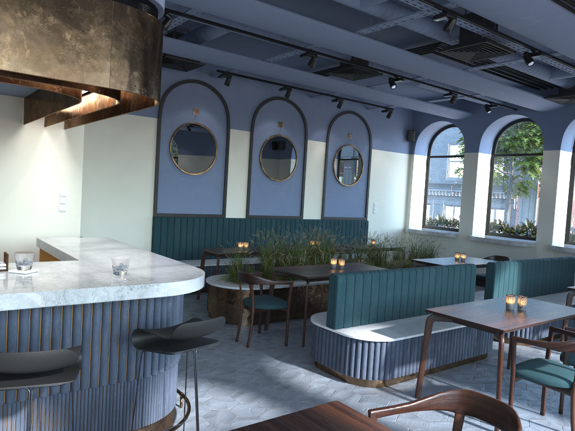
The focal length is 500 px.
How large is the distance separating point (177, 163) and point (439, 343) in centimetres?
501

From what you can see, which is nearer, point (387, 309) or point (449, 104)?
point (387, 309)

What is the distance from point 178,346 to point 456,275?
3.74 meters

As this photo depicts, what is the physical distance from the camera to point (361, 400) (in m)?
4.05

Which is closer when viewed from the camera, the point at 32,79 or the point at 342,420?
the point at 342,420

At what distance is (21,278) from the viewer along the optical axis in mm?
2735

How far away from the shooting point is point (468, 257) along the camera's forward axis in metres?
8.16

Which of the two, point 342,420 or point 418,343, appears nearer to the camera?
point 342,420

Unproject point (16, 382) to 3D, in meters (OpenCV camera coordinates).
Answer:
(-1.15, 0.71, 2.10)

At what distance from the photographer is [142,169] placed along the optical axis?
765 cm

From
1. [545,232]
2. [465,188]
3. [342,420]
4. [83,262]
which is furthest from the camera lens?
[465,188]

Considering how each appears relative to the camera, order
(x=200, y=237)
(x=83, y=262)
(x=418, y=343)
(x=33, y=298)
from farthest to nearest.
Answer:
(x=200, y=237) > (x=418, y=343) > (x=83, y=262) > (x=33, y=298)

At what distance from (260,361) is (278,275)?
127 centimetres

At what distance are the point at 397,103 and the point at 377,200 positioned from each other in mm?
2487

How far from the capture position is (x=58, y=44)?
8.88 feet

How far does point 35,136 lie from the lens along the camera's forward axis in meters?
5.28

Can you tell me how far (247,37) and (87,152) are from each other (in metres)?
2.87

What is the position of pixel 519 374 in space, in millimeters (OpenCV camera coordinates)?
(1685, 1158, 3623)

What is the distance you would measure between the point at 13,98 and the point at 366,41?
386 centimetres

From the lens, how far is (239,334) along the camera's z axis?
569 cm

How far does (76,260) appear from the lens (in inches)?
139

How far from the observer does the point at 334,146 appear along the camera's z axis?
10.0m

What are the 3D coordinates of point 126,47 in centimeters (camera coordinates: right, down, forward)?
(-95, -99, 293)
